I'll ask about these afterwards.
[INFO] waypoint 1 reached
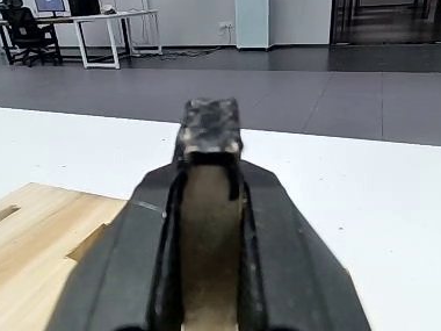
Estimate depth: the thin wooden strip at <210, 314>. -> 8 centimetres
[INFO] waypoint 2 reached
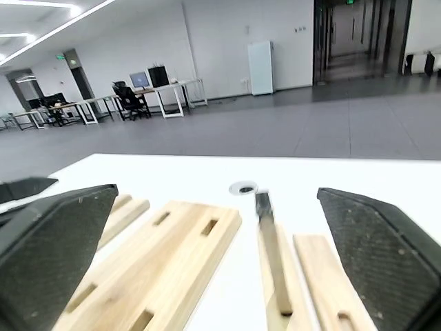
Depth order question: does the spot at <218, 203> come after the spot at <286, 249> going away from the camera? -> Yes
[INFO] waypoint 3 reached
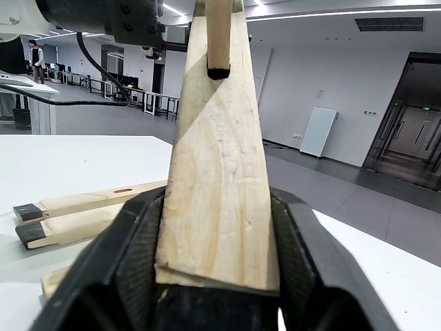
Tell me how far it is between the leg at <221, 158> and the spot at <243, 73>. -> 5 centimetres
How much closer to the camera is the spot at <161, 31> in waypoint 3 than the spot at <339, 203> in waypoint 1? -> 9 centimetres
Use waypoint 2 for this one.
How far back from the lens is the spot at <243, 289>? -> 22 centimetres
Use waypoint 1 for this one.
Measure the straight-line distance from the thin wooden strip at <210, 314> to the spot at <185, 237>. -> 2 centimetres
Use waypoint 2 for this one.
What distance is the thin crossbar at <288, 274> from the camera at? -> 21 centimetres
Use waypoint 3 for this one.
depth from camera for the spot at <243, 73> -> 10 centimetres
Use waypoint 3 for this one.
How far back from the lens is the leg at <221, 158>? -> 8 centimetres
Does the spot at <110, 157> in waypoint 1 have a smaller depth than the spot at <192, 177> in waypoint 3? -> No
